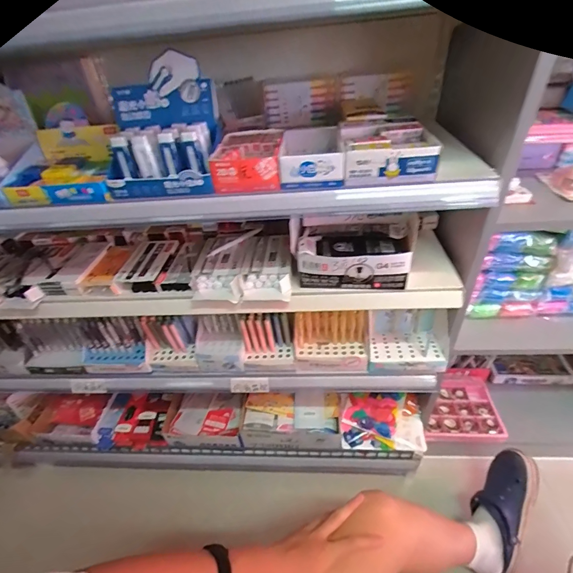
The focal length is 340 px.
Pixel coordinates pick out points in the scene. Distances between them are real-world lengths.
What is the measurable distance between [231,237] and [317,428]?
0.559 meters

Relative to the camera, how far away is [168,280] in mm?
637

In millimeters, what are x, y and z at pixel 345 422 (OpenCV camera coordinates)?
(166, 384, 950)

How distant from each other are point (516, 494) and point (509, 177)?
0.790m

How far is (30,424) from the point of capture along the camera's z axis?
1.032 metres

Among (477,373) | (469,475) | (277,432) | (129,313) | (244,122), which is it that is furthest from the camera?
(477,373)

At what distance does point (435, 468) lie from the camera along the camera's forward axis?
103.3 cm

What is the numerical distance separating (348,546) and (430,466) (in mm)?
648

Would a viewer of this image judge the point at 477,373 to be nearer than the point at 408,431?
No

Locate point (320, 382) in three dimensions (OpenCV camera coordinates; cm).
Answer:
(7.8, 22.3, 78.0)

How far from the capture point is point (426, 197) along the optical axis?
497 millimetres

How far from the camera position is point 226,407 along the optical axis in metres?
0.994

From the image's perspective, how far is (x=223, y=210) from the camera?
0.510m

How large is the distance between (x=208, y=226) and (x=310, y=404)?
559 millimetres

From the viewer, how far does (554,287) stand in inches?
28.79

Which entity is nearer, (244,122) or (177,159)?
(177,159)

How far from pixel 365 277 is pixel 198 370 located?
1.491 ft

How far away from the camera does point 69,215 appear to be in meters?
0.531

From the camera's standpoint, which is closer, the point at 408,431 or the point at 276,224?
the point at 276,224

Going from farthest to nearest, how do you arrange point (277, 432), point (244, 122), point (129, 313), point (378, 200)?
1. point (277, 432)
2. point (244, 122)
3. point (129, 313)
4. point (378, 200)

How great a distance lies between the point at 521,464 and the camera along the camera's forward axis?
2.771ft

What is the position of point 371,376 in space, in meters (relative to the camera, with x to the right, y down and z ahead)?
(0.193, 0.204, 0.763)

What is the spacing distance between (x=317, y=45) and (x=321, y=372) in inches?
27.64
